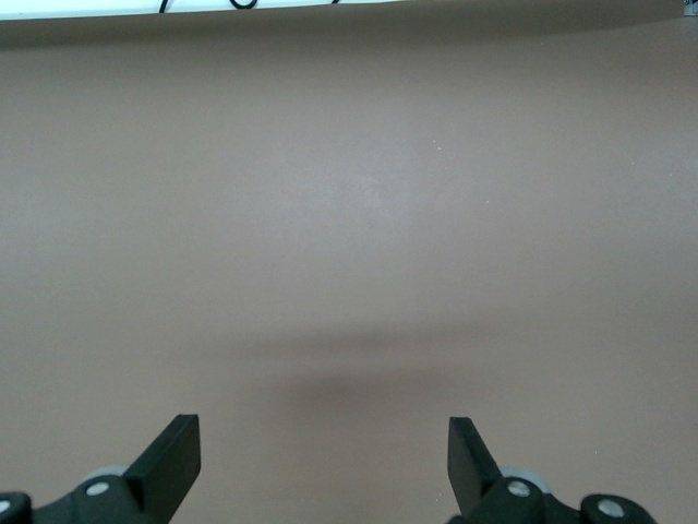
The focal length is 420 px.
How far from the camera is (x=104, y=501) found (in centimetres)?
9.1

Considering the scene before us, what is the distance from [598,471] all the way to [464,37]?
0.61 meters

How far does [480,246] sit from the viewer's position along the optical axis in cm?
56.2

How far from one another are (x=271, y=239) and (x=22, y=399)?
0.41 meters

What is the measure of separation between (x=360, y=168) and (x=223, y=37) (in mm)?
256

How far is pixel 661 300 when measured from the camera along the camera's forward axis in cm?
56.2

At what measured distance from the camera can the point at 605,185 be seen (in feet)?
1.83

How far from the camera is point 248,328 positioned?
0.57 m

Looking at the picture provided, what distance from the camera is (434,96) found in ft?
1.83

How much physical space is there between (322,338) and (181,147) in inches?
12.50

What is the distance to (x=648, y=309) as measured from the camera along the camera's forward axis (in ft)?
1.85

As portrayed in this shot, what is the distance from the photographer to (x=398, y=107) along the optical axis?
1.831 feet

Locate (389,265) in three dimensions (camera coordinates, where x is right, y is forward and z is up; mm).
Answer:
(50, 565, 3)

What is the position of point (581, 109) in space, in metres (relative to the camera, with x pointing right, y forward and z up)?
(0.303, 0.555, 0.209)

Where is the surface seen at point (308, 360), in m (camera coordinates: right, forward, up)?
(-0.060, 0.573, -0.126)

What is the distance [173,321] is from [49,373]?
7.45 inches

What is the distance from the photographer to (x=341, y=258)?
0.56 m

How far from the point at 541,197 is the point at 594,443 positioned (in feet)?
1.13
